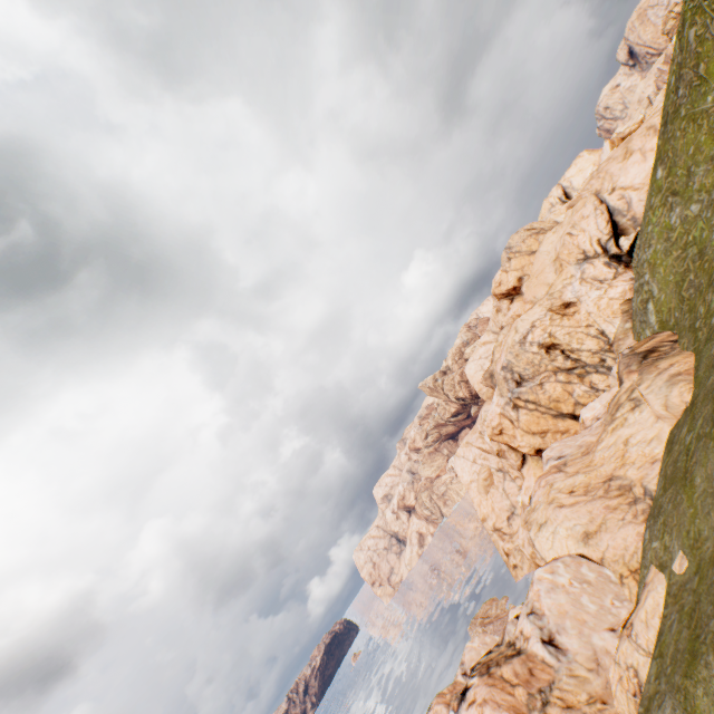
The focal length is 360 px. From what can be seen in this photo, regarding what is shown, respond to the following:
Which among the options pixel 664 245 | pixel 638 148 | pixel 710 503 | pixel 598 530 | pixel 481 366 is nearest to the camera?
pixel 710 503

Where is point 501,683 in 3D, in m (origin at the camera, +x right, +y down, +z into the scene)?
(6.96, 15.72, 17.20)

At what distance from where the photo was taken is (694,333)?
24.7 metres

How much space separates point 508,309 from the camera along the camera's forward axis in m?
68.9

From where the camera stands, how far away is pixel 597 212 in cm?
4475

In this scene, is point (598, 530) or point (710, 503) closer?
point (710, 503)

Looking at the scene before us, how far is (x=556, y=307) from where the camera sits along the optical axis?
48.3m

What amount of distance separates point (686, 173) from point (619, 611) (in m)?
32.7

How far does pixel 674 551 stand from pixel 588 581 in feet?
20.5

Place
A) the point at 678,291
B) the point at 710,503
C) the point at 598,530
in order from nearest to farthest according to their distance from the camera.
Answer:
1. the point at 710,503
2. the point at 598,530
3. the point at 678,291

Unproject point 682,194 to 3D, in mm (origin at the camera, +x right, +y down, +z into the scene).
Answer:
(26688, -13321, 29297)

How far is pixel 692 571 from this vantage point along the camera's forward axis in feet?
46.0

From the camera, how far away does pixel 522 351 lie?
48469 millimetres

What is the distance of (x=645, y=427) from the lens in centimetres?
2520

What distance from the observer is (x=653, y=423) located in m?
24.7

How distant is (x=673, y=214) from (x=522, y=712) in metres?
36.7

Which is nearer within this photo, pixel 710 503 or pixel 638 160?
pixel 710 503

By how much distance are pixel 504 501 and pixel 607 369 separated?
3786 centimetres

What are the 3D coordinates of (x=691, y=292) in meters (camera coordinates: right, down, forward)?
(25.23, -4.84, 26.95)

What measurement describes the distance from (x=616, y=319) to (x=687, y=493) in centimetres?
3325

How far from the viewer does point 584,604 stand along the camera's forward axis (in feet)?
63.4

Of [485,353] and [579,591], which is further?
[485,353]

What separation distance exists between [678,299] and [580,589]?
2339cm
